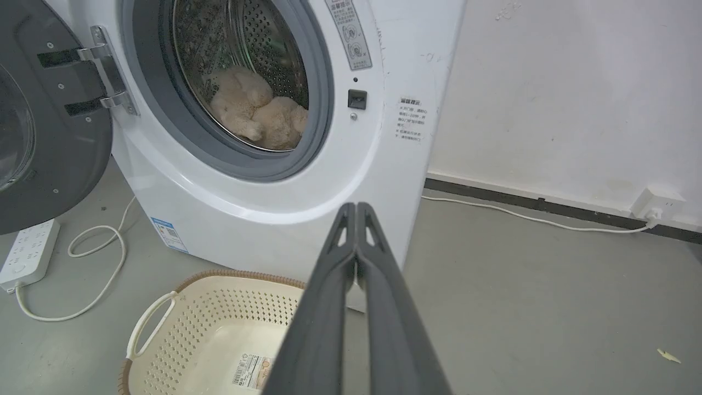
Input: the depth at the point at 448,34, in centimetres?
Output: It's roughly 23.9 centimetres from the lens.
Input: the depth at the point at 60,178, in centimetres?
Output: It's roughly 43.9 centimetres from the lens.
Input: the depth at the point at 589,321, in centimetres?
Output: It's roughly 58.9 centimetres from the lens.
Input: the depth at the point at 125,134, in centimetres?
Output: It's roughly 47.9 centimetres from the lens.
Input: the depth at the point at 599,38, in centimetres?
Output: It's roughly 58.0 centimetres from the lens.
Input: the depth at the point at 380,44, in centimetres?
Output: It's roughly 26.0 centimetres from the lens.
